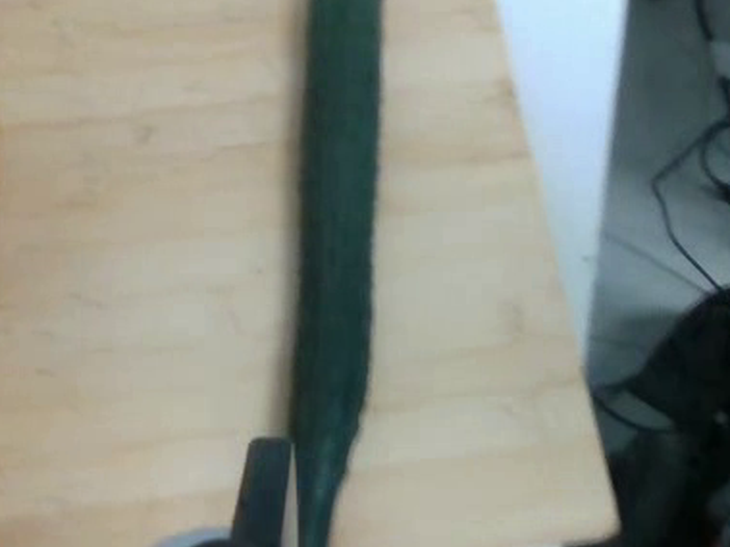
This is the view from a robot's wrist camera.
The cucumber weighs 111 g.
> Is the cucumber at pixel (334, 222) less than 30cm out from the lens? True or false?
false
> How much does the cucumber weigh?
The cucumber weighs 111 g.
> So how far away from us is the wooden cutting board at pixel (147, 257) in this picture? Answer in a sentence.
I'd estimate 55.5cm.
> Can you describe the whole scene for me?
A long, dark green vegetable that looks like a cucumber lies on a pale wooden board, with part of a dark gripper showing at the bottom edge. To the right there is a white surface, and beyond it a grey floor with black cables and some dark items. The picture is slightly blurry.
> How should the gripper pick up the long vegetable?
Grip it gently around the middle so it stays balanced and doesn't get bruised.
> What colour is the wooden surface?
Light tan
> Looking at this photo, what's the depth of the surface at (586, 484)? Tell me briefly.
Maybe 53.4cm.
